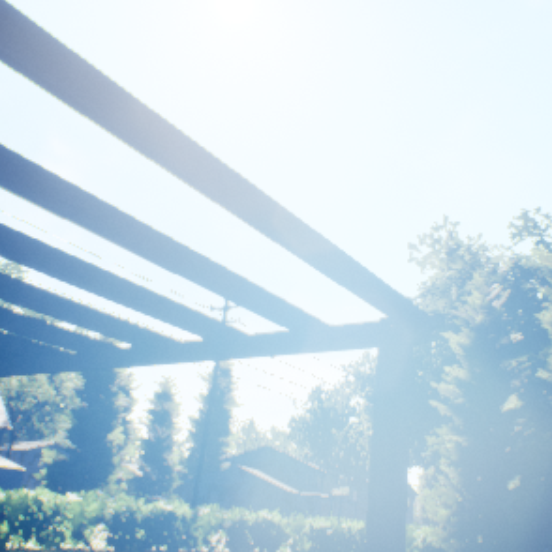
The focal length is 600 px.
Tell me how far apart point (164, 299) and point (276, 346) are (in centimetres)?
86

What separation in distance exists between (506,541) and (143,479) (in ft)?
183

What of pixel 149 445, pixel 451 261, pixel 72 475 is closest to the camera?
pixel 451 261

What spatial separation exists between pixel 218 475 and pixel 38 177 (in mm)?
71573

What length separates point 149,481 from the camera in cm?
6915

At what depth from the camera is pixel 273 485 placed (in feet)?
223

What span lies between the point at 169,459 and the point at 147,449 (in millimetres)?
3247

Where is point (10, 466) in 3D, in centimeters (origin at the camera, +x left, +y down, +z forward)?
(2183, 1591, 5274)

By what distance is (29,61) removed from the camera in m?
1.92

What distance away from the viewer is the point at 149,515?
80.2 ft

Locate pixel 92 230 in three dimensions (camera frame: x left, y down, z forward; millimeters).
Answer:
(867, -223, 3004)

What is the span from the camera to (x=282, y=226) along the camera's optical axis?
283 cm

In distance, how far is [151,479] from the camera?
70.5 metres

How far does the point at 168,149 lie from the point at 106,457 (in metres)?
53.5

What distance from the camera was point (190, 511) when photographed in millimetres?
25742

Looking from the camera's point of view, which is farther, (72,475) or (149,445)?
(149,445)

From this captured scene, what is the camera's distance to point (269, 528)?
29619mm

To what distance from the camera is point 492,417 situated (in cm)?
2381

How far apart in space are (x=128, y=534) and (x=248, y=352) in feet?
71.7

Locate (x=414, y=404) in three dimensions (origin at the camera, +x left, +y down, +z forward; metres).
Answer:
(-9.61, 8.81, 40.46)

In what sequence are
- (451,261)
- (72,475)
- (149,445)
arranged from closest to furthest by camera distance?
(451,261) < (72,475) < (149,445)
